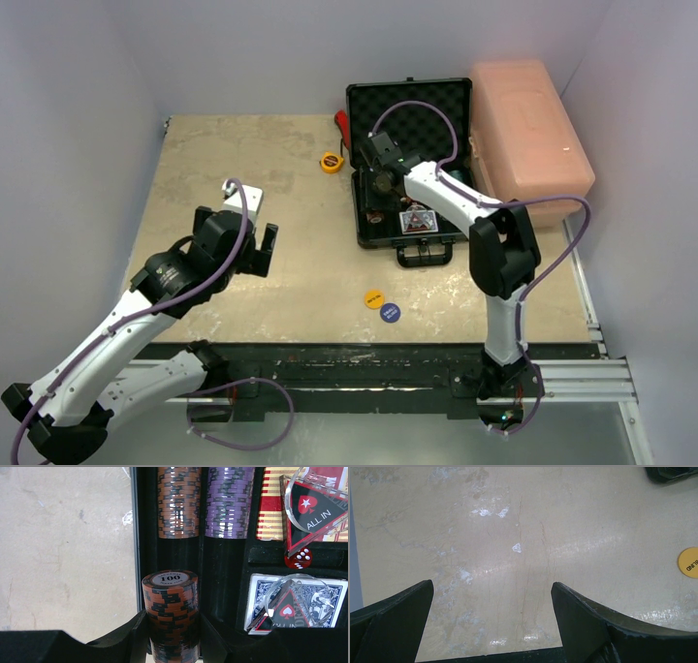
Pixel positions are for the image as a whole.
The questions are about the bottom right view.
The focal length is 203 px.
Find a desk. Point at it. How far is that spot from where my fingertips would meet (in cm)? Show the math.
Where the fingertips would meet: at (491, 585), depth ≈ 14.8 cm
Desk: at (511, 531), depth ≈ 37.0 cm
Forward = object depth - fingertip depth = 37.0 - 14.8 = 22.2 cm
Right of the fingertips ≈ 2.6 cm
Down from the fingertips ≈ -6.0 cm
Distance = √(forward² + right² + down²) = √(22.2² + 2.6² + (-6.0)²) = 23.1 cm
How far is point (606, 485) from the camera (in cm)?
34.4
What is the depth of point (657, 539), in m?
0.325
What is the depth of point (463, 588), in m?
0.381
